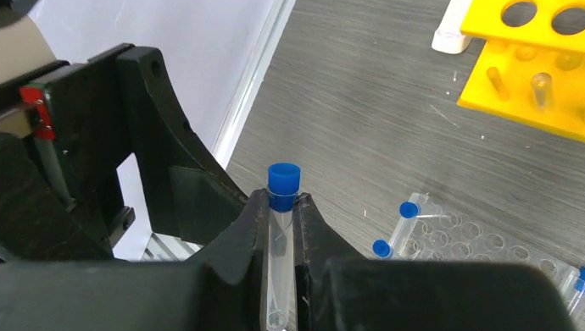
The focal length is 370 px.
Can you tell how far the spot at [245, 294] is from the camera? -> 6.9cm.
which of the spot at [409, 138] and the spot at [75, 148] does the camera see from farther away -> The spot at [409, 138].
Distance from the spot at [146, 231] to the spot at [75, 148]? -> 50.5cm.
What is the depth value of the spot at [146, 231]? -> 60.3cm.
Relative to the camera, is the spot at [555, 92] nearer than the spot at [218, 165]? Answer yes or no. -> No.
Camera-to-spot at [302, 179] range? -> 45.2cm.
